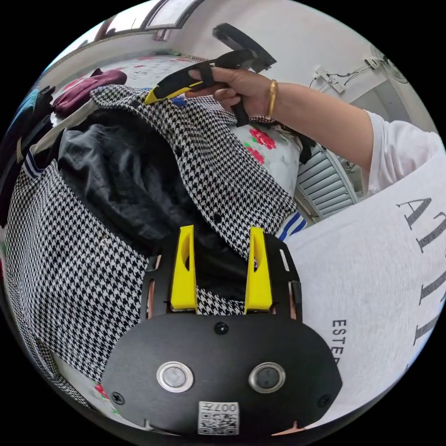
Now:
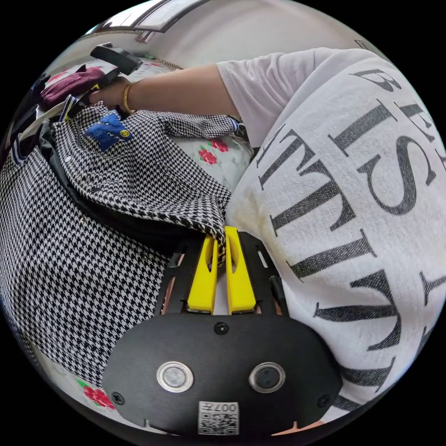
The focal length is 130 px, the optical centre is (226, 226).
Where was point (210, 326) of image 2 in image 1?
on the gripper
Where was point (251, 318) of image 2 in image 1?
on the gripper
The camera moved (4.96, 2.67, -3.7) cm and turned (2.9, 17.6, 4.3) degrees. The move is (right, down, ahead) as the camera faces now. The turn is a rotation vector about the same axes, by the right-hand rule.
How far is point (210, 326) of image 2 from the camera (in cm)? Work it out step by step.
Same point in image 1: it moves with the camera, so can't triangulate
Estimated depth ≈ 4.5 cm
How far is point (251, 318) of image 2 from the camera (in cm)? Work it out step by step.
Same point in image 1: it moves with the camera, so can't triangulate
Estimated depth ≈ 4.8 cm
